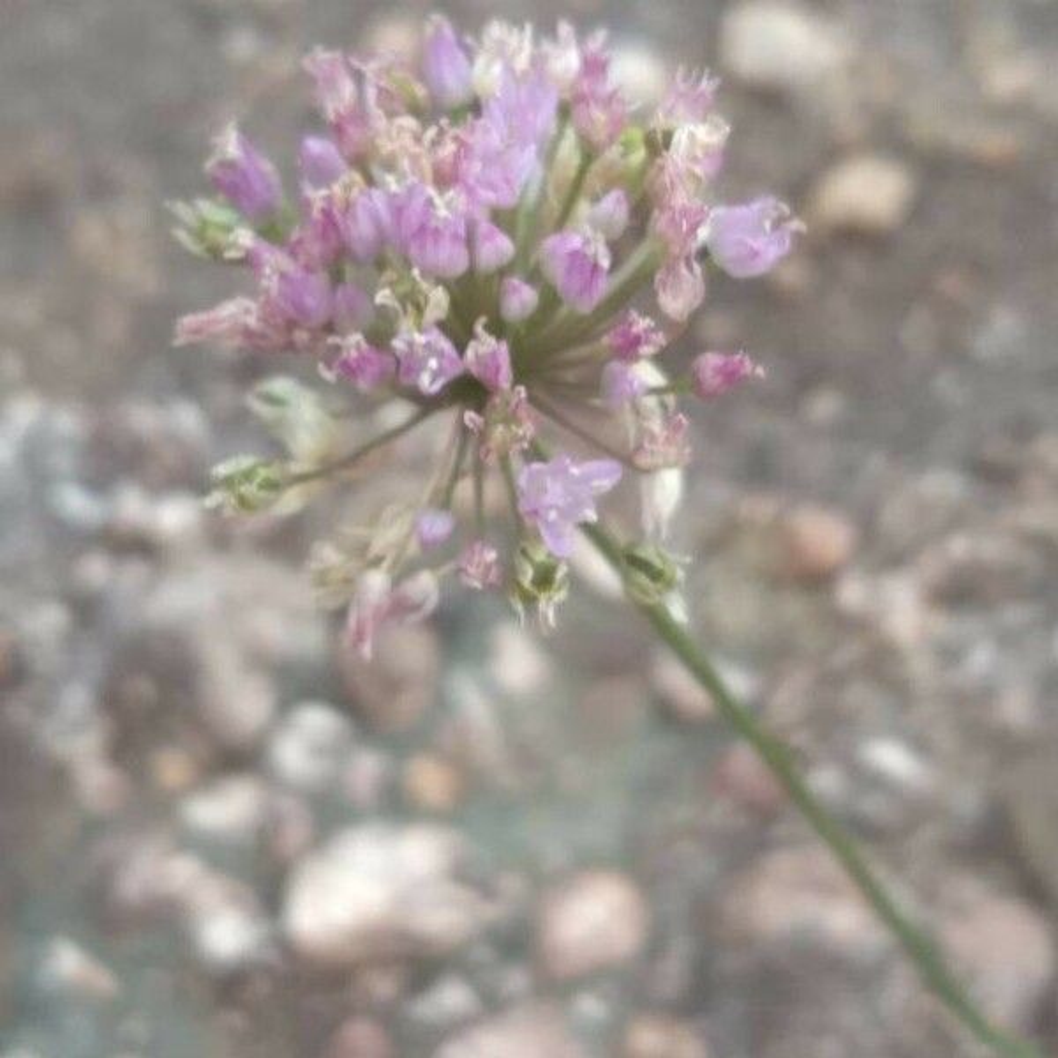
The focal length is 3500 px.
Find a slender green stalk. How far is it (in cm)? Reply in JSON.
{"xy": [362, 450], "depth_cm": 23.3}
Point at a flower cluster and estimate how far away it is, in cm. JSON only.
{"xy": [478, 304], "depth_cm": 22.6}
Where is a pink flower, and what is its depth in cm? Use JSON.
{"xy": [596, 97], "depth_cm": 22.9}
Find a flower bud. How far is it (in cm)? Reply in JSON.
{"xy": [244, 177], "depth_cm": 23.1}
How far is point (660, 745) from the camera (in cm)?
32.9
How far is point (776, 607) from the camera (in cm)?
33.4
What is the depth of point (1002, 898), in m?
0.306
